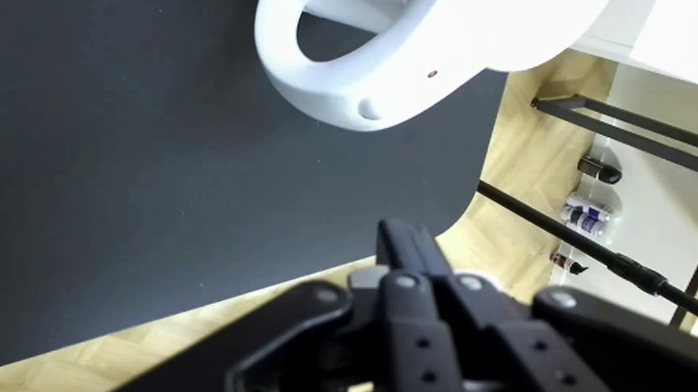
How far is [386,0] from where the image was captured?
258 mm

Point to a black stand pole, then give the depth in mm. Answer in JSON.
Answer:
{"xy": [625, 268], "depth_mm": 945}

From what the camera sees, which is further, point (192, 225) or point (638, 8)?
point (638, 8)

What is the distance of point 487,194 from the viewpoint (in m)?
1.148

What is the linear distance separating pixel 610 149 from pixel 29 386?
217.7 cm

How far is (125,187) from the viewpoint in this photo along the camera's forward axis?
1.193 feet

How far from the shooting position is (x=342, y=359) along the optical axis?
4.86 inches

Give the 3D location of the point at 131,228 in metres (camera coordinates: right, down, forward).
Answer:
(-0.150, 0.022, 0.380)

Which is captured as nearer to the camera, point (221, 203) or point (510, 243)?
point (221, 203)

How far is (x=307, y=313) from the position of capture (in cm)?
11.3

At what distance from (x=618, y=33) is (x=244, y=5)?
940 millimetres

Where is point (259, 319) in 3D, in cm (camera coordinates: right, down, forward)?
(-1.8, 2.4, 11.0)

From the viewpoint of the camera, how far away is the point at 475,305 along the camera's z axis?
0.397 feet

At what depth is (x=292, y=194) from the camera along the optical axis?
45.7cm

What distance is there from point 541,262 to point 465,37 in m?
2.527

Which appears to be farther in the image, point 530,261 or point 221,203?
point 530,261

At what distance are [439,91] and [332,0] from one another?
0.098 meters

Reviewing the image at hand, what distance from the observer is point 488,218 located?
217.6 centimetres
